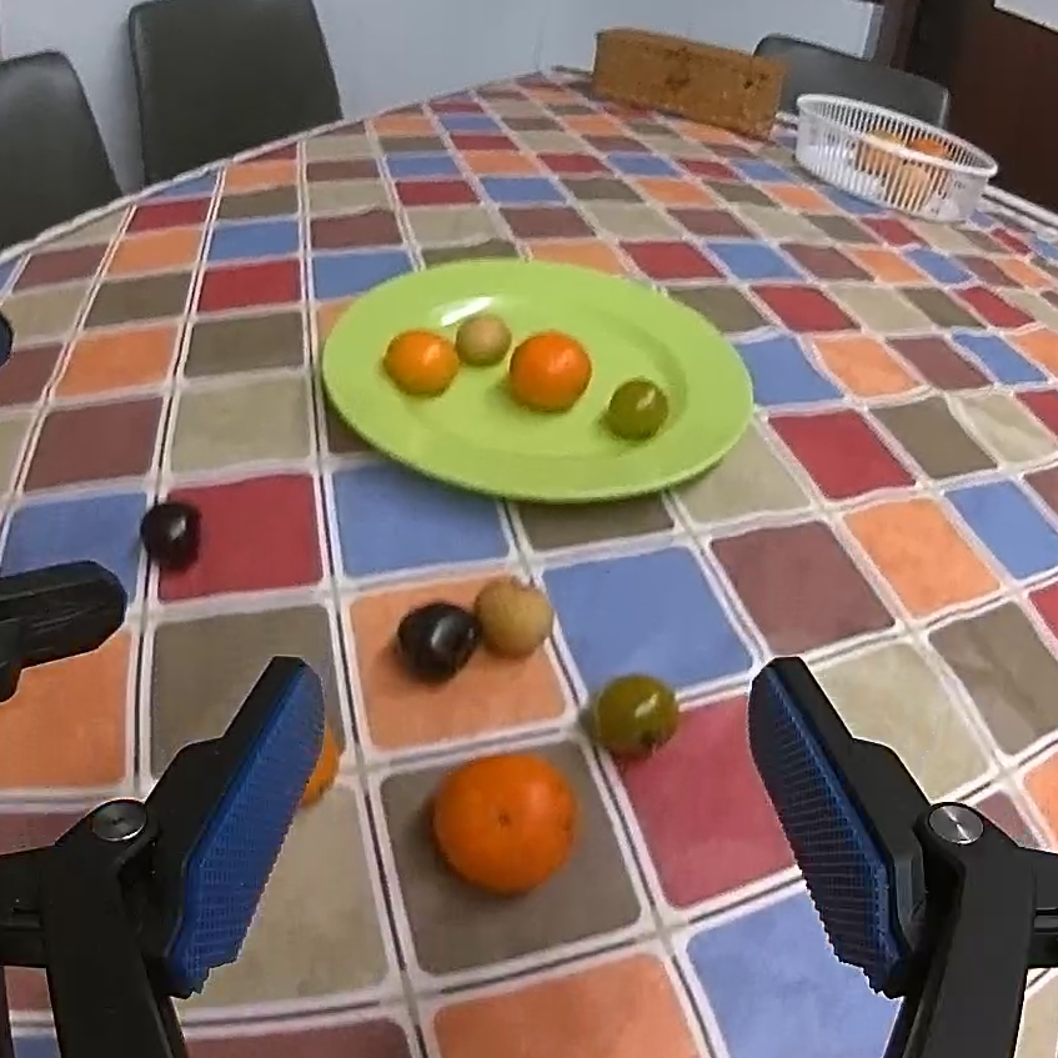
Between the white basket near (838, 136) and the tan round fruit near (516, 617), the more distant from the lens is the white basket.
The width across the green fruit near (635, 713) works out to three centimetres.
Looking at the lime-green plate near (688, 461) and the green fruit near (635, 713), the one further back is the lime-green plate.
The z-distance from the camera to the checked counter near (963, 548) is thirty-four centimetres.
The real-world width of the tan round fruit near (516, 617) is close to three centimetres.
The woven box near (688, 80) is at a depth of ninety-three centimetres.
